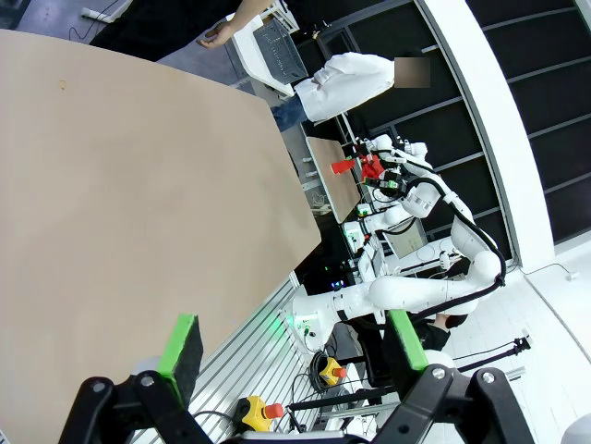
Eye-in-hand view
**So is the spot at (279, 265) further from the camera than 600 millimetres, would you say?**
Yes

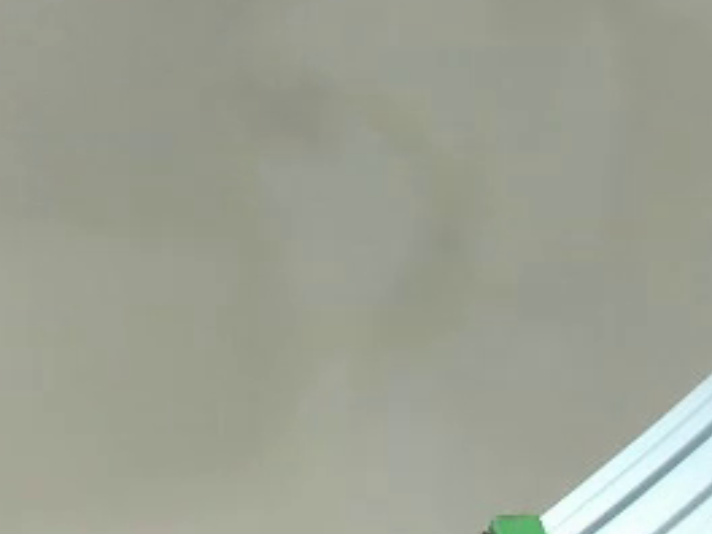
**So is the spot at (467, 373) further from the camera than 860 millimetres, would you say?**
No

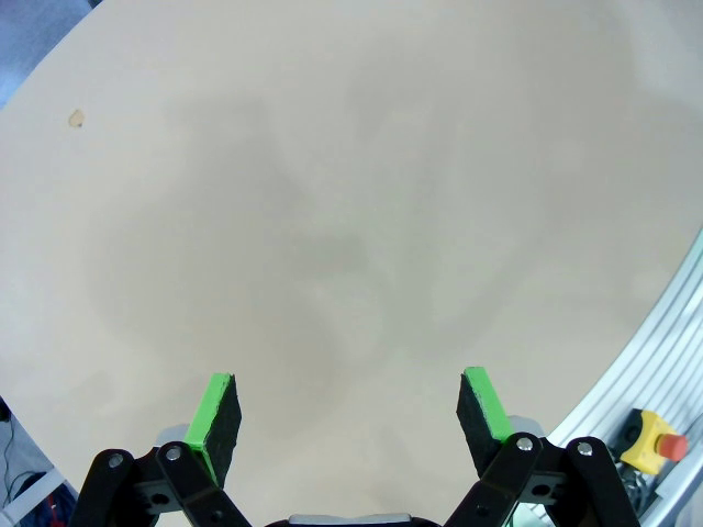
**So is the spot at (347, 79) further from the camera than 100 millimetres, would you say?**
Yes

